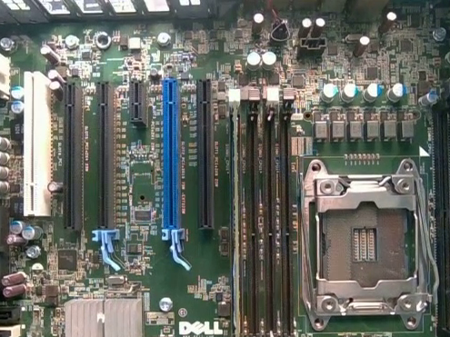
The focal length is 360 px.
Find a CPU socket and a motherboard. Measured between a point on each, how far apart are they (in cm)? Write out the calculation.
CPU socket: at (367, 255), depth ≈ 21.9 cm
Motherboard: at (275, 175), depth ≈ 22.1 cm
Offset in the image plane ≈ 7.5 cm
Depth offset = 22.1 − 21.9 = 0.2 cm
Distance = √(offset in the image plane² + depth offset²) = √(7.5² + 0.2²) = 7.5 cm
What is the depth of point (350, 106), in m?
0.223
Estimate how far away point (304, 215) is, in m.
0.216
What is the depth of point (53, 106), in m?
0.227
